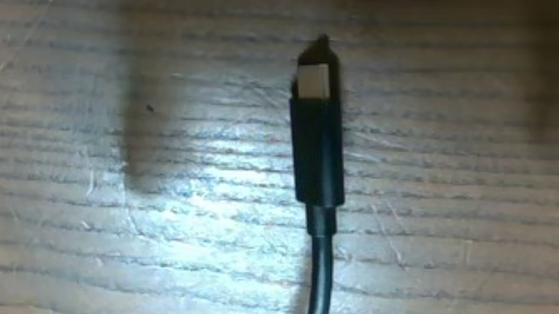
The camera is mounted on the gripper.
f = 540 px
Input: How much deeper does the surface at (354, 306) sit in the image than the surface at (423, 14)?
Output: Around 30 millimetres.
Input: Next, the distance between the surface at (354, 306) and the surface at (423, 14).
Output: Around 74 millimetres.
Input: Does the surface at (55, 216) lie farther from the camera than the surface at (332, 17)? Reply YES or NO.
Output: YES.
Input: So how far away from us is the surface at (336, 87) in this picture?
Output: Around 115 millimetres.
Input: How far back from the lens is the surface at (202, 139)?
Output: Around 121 millimetres.
